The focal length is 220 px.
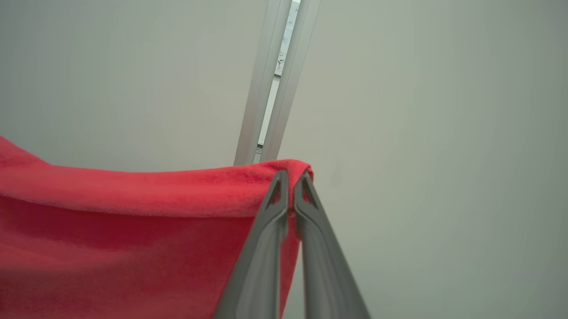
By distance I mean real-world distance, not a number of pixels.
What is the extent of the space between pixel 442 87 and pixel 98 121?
0.669 metres

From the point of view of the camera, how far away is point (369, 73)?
1.339 ft

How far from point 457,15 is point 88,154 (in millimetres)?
759

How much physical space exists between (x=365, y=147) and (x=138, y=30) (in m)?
0.479

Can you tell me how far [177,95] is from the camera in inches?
16.44

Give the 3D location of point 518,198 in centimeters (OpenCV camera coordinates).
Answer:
(49.0, 8.4, 43.8)

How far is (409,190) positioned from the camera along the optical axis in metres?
0.446

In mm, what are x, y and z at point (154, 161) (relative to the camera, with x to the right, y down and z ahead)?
(-261, 6, 441)

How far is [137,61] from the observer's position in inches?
15.93

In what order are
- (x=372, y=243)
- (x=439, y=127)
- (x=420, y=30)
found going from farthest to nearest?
(x=372, y=243) > (x=439, y=127) > (x=420, y=30)

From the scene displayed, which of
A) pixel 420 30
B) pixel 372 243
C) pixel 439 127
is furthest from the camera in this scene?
pixel 372 243

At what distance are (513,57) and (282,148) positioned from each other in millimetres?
466

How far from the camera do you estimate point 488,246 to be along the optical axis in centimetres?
45.9

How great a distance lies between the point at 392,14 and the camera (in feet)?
1.268

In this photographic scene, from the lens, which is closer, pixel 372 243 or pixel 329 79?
pixel 329 79

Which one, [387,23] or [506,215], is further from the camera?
[506,215]

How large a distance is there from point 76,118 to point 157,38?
0.233 metres

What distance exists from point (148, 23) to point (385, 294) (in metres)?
0.738

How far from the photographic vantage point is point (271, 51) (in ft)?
1.326

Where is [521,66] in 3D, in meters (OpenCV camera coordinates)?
(0.449, -0.175, 0.391)

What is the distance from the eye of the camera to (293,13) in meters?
0.389

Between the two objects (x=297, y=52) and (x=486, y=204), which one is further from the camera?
(x=486, y=204)

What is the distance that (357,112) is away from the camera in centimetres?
42.2
